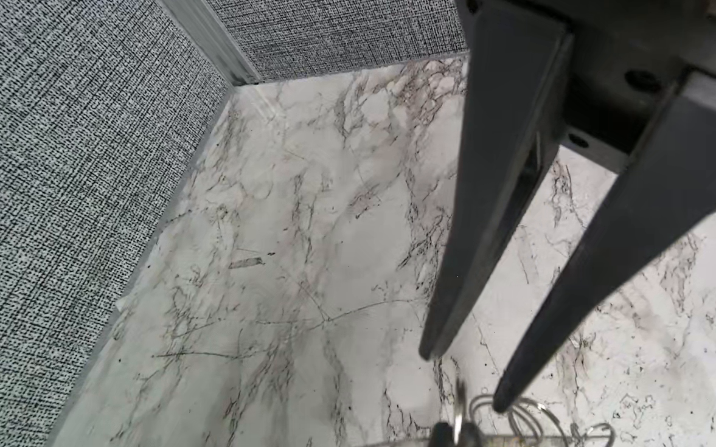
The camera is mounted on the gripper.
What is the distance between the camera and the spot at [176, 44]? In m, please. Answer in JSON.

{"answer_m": 0.671}

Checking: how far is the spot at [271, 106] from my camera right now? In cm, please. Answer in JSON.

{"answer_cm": 64.2}

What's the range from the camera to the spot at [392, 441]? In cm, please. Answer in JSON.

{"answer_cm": 33.5}

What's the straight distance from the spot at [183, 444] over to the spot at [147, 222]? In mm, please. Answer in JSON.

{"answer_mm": 298}

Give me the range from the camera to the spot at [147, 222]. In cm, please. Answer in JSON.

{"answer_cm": 62.0}

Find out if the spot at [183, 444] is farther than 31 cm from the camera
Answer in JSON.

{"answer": true}

